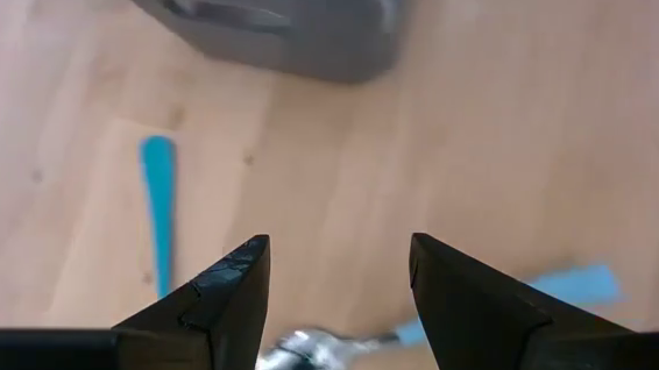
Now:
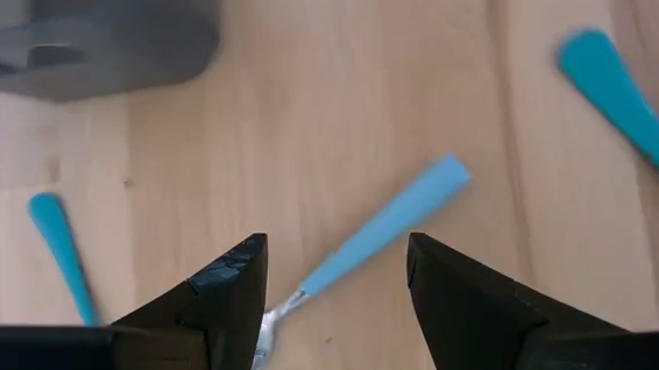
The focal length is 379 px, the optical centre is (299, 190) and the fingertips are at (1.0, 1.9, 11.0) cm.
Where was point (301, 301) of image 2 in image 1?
[392, 346]
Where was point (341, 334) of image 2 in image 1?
out of view
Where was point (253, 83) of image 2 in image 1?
[410, 113]
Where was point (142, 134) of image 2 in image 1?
[280, 118]
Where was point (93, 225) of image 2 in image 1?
[199, 186]
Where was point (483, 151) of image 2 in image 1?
[640, 273]
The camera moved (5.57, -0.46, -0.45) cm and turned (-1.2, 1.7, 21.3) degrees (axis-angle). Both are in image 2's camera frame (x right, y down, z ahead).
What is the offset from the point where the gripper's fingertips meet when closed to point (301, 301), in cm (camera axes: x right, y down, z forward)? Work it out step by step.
Match in image 1: (392, 346)
Lens distortion: small
Without the rotation = (392, 346) rotated by (1.2, -1.7, -21.3) degrees = (428, 294)
Disparity in x = 428 - 301 = 127 px
Pixels from centre = 428 - 299 = 129 px
Depth = (focal length * move right - pixels from centre * move ahead) / disparity = (379 * 5.57 - 129 * (-0.45)) / 127 = (2111.03 - (-58.05)) / 127 = 2169.08 / 127 = 17.1 cm
Right of the camera = (x - centre x) * depth / focal length = (301 - 299) * 17.1 / 379 = 0.1 cm
Down from the camera = (y - centre y) * depth / focal length = (301 - 190) * 17.1 / 379 = 5.0 cm
From the fingertips = (right, down, depth) - fingertips = (0.1, 5.0, 17.1) - (1.0, 1.9, 11.0) = (-0.9, 3.1, 6.1) cm
Would closing now pinch that exact spot? no
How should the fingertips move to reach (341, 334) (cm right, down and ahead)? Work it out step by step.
Match in image 1: out of view, so can't triangulate
Depth by eye: about 17.4 cm
Right of the camera = (x - centre x) * depth / focal length = (341 - 299) * 17.4 / 379 = 1.9 cm
Down from the camera = (y - centre y) * depth / focal length = (334 - 190) * 17.4 / 379 = 6.6 cm
From the fingertips = (right, down, depth) - fingertips = (1.9, 6.6, 17.4) - (1.0, 1.9, 11.0) = (0.9, 4.7, 6.4) cm
Would closing now pinch that exact spot? no
